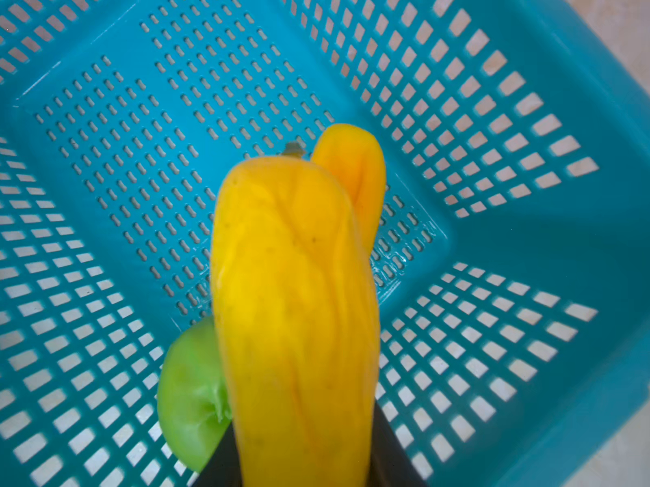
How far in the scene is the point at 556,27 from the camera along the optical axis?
0.098 metres

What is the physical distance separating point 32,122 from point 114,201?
0.271 feet

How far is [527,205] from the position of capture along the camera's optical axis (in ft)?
0.484

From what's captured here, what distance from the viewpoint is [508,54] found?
111mm

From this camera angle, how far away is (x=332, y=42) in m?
0.174

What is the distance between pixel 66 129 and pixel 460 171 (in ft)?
0.883

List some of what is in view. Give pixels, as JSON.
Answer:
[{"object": "long yellow toy fruit", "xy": [293, 303]}, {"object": "teal mesh basket", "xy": [546, 253]}]

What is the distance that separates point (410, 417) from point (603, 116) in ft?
0.457

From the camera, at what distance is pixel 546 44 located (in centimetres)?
10.0

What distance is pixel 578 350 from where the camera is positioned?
0.367 feet

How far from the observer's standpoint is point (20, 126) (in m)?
0.179

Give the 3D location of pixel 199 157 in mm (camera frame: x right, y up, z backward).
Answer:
(-91, 58, -188)

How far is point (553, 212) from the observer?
0.457 feet

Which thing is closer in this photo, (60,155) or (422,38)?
(422,38)

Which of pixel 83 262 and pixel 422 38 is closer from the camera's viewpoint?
pixel 422 38

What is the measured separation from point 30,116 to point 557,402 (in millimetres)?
336

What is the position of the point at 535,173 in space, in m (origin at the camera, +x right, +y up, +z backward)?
(0.097, 0.031, -0.133)
